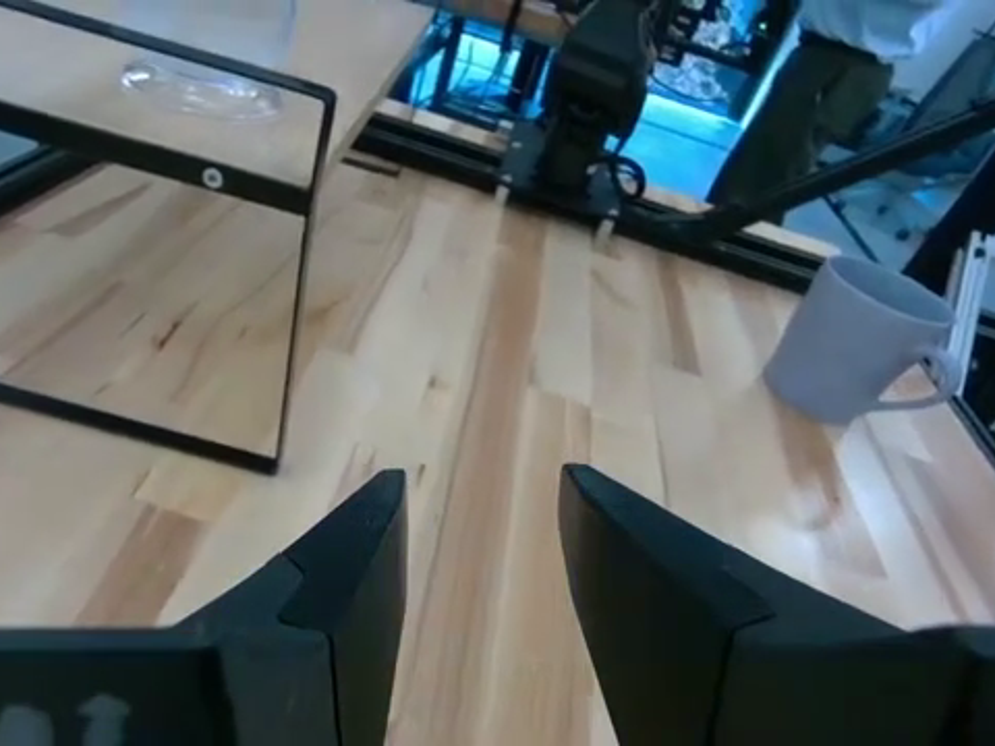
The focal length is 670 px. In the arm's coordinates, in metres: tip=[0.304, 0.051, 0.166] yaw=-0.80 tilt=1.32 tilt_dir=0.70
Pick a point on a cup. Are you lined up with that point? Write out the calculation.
Cup: pixel (871, 322)
Spot straight below the gripper: below the image
Error right in the image ≈ 0.317 m
Error up in the image ≈ 0.306 m
Image right, in the arm's axes = (cos(yaw), sin(yaw)) = (cos(-0.80), sin(-0.80)) = (0.697, -0.717)
Image up, in the arm's axes = (-sin(yaw), cos(yaw)) = (0.717, 0.697)
Move = error right × image right + error up × image up = 0.317 × (0.697, -0.717) + 0.306 × (0.717, 0.697) = (0.440, -0.014) m
Target = tip + move = (0.304, 0.051) + (0.440, -0.014) = (0.744, 0.037) m
Distance to move = √(0.440² + (-0.014)²) = 0.440 m
Lined up (within 0.02 m)? 0.440 ≥ 0.02, so no
